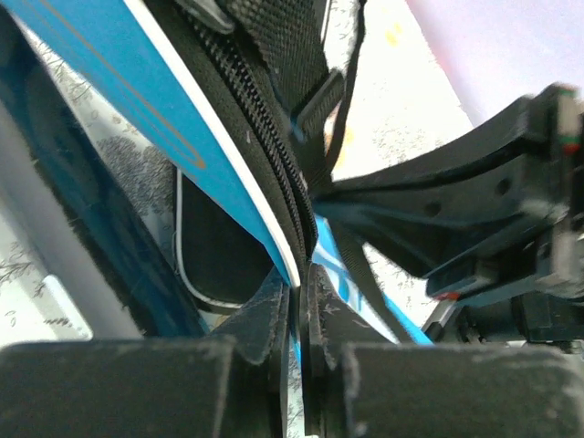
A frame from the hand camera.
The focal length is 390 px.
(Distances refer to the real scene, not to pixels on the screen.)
dist the spot at pixel (543, 188) to the spot at pixel (529, 46)?
Just about 0.625 m.
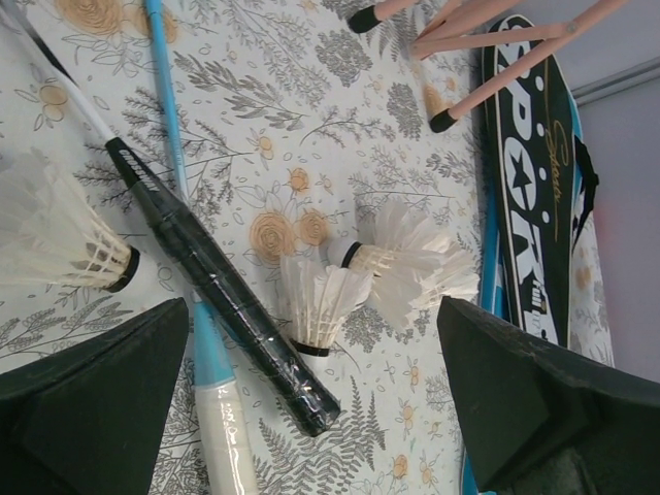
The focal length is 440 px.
dist the spot at pixel (410, 384) to the spot at pixel (106, 183)?
Just about 0.295 m.
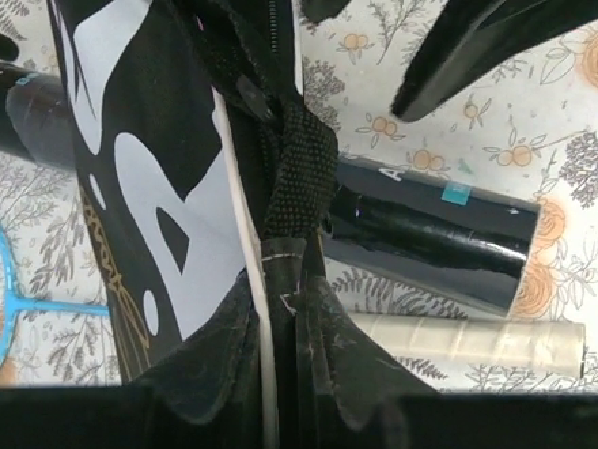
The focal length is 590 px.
dist the spot at pixel (152, 155) to the spot at pixel (411, 340)?
Just about 0.226 m.
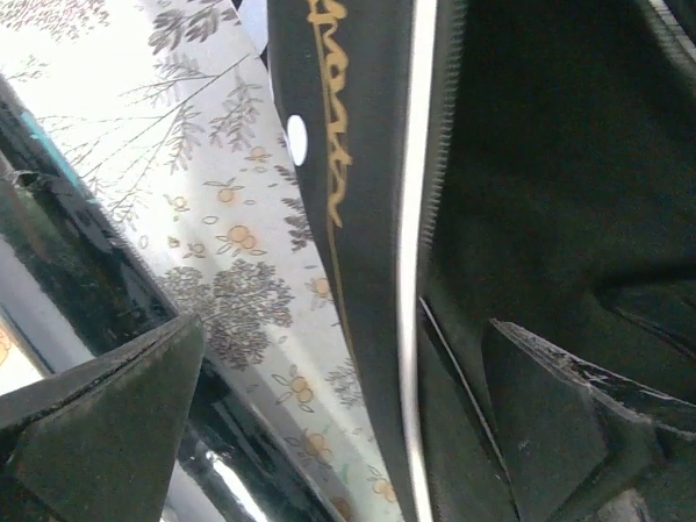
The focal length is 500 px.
dist the spot at pixel (235, 180) to the spot at pixel (339, 478)?
Just about 0.189 m.
